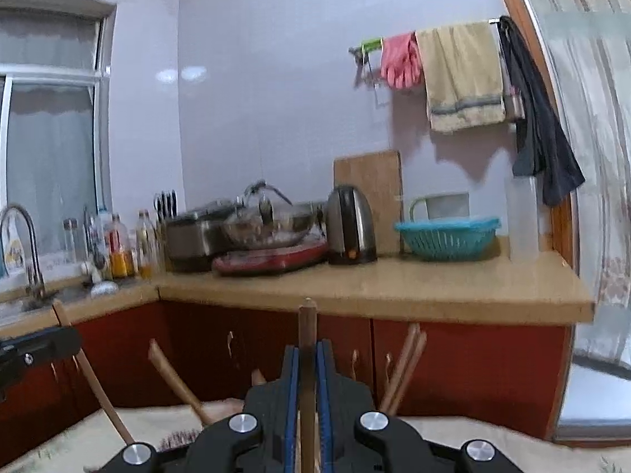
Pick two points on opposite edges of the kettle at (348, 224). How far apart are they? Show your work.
True size ≈ 13.2 cm
Edges: (326, 225), (372, 223)
Apparent size = √((372 - 326)² + (225 - 223)²) = 46 px
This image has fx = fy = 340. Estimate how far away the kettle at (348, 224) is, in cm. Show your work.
Distance from the camera = focal length · true size / apparent size = 340 · 13.2 / 46 = 97.6 cm
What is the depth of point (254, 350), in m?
0.828
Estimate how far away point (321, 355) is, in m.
0.111
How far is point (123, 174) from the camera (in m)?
1.452
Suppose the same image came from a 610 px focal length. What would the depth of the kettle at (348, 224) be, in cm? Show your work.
Distance from the camera = focal length · true size / apparent size = 610 · 13.2 / 46 = 175.0 cm
